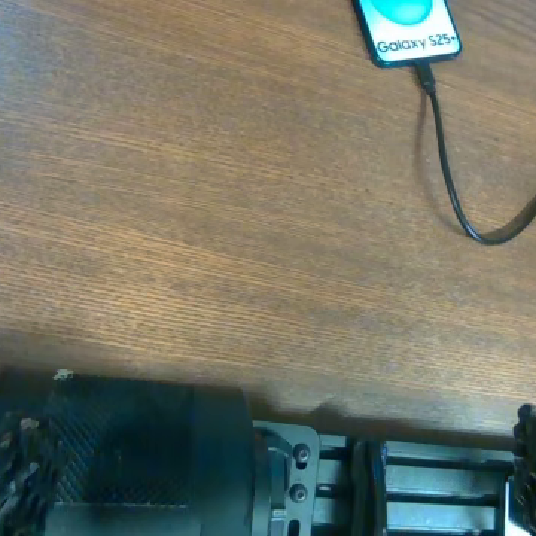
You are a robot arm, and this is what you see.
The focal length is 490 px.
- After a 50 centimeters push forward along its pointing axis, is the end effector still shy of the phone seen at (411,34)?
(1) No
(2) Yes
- 1
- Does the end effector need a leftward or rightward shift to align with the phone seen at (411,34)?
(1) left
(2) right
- 2
